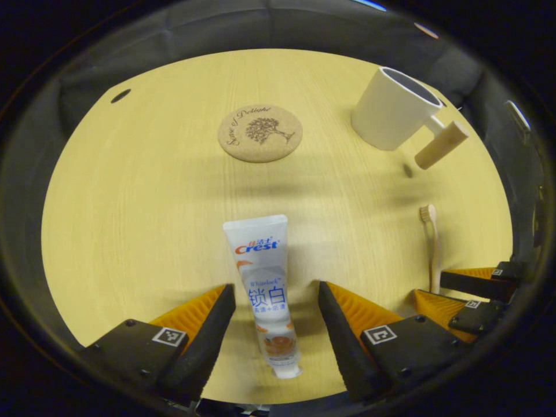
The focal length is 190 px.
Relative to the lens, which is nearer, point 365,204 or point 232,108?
point 365,204

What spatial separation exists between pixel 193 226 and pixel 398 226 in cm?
22.6

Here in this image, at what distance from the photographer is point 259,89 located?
236 millimetres

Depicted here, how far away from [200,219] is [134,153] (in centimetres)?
15.9

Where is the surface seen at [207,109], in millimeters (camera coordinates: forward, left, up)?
(217, 101, 162)

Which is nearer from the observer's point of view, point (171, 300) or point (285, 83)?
point (171, 300)

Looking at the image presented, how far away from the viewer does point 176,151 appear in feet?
0.635

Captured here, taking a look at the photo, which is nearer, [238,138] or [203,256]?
[203,256]

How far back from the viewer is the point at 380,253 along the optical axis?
17.3 centimetres

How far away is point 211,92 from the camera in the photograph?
0.756 ft

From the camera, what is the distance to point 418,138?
0.233m

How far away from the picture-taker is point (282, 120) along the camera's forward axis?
8.31 inches

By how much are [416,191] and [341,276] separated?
165mm

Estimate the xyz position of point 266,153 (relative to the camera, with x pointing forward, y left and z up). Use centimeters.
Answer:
(19.5, 1.2, 6.8)

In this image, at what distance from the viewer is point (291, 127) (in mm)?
208

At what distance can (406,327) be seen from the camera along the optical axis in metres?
0.059

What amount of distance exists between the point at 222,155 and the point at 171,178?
0.218 feet

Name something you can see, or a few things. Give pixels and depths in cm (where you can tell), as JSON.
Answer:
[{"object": "toothbrush", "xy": [435, 251]}, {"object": "round cork coaster", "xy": [260, 132], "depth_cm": 20.2}, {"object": "cup", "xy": [394, 109], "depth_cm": 14.4}, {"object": "white toothpaste tube", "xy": [259, 255]}, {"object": "wooden desktop", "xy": [135, 202], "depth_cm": 17.1}]
